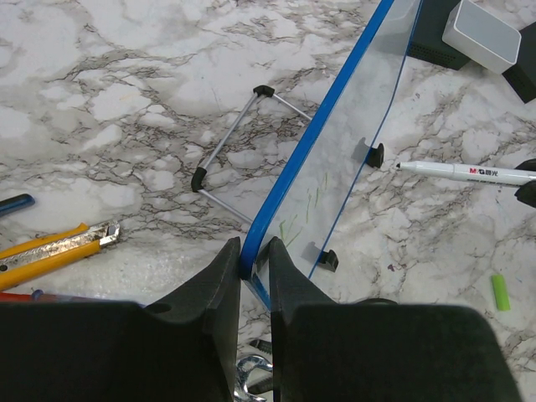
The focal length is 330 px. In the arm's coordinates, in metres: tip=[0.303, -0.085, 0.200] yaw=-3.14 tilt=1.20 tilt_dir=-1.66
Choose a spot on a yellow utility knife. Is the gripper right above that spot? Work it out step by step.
Yellow utility knife: at (38, 257)
Where the gripper would land: (255, 246)
Gap right in the picture: about -0.156 m
Gap up in the picture: about 0.014 m (measured parallel to the ground, though from here the point appears below the landing spot)
Picture right, in the arm's axes = (cos(yaw), sin(yaw)) = (cos(-3.14), sin(-3.14)) = (-1.000, -0.002)
Picture up, in the arm's axes = (-sin(yaw), cos(yaw)) = (0.002, -1.000)
Move = gap right * picture right + gap up * picture up = -0.156 * (-1.000, -0.002) + 0.014 * (0.002, -1.000) = (0.156, -0.014) m
New position = tip + move = (0.303, -0.085) + (0.156, -0.014) = (0.459, -0.099) m
Length of the move = sqrt(0.156^2 + (-0.014)^2) = 0.157 m
Lined up (within 0.02 m)? 0.157 >= 0.02, so no
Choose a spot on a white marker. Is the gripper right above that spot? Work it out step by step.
White marker: at (512, 177)
Where the gripper would land: (255, 246)
Gap right in the picture: about 0.143 m
Gap up in the picture: about 0.043 m
Picture right, in the arm's axes = (cos(yaw), sin(yaw)) = (cos(-3.14), sin(-3.14)) = (-1.000, -0.002)
Picture up, in the arm's axes = (-sin(yaw), cos(yaw)) = (0.002, -1.000)
Move = gap right * picture right + gap up * picture up = 0.143 * (-1.000, -0.002) + 0.043 * (0.002, -1.000) = (-0.143, -0.043) m
New position = tip + move = (0.303, -0.085) + (-0.143, -0.043) = (0.160, -0.128) m
Length of the move = sqrt((-0.143)^2 + (-0.043)^2) = 0.149 m
Lined up (within 0.02 m)? 0.149 >= 0.02, so no
